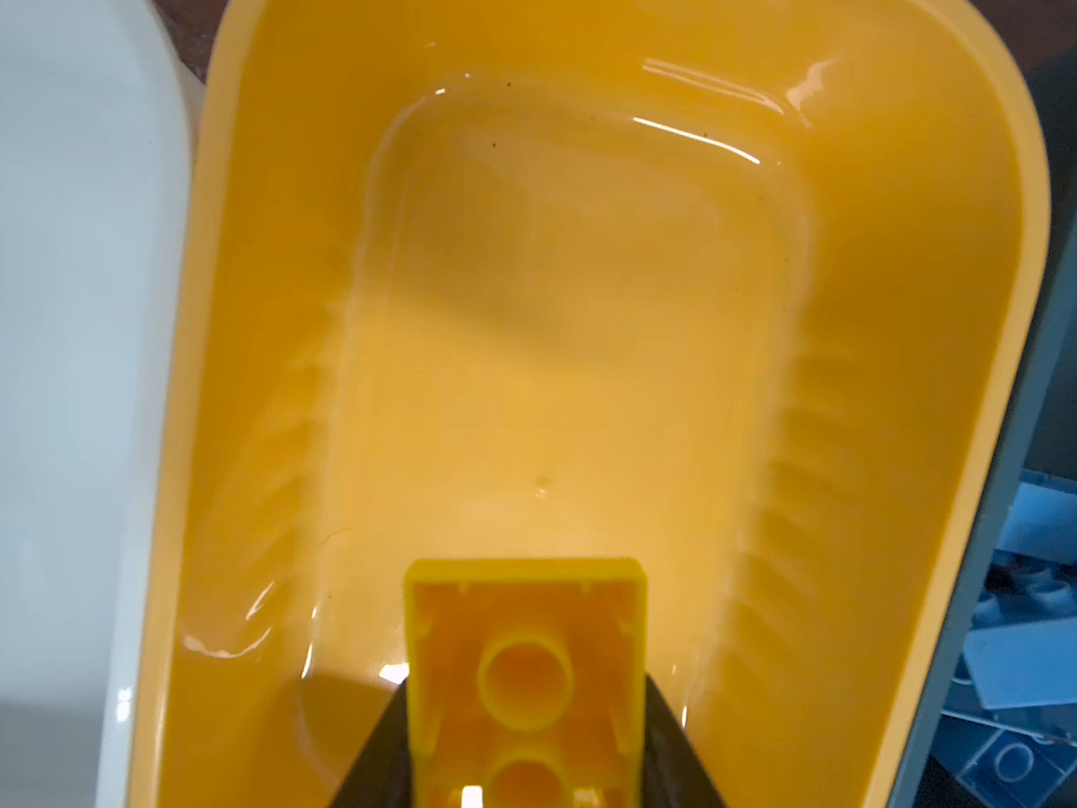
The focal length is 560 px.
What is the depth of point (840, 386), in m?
0.153
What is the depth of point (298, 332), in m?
0.143
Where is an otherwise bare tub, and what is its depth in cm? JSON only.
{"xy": [553, 286], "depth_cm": 16.7}
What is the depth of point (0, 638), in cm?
17.2
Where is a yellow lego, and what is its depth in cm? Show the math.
Position in the image: (524, 671)
Endpoints: (409, 723), (642, 723)
Size in pixels = 642 - 409 = 233 px
Actual size ≈ 3.0 cm
Depth = focal length * actual size / size in pixels = 560 * 3.0 / 233 = 7.2 cm
